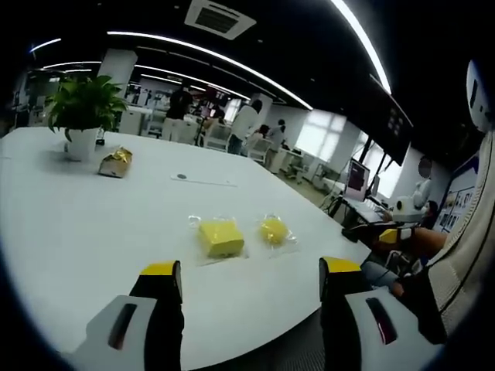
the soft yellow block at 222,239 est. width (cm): 9.2
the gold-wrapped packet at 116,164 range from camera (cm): 39.0
